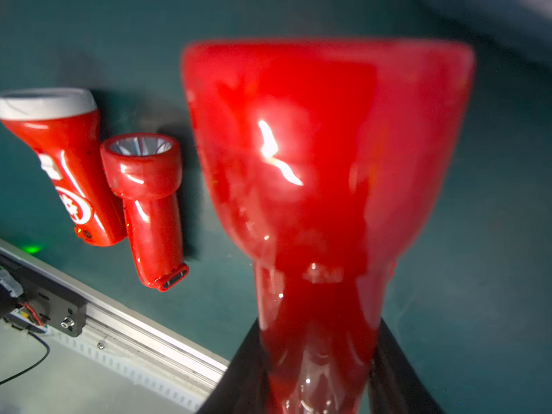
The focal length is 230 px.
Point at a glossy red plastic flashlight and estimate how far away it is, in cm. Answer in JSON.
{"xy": [141, 157], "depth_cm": 14.8}
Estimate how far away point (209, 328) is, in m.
0.263
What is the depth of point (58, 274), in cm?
26.9
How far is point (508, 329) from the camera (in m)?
0.197
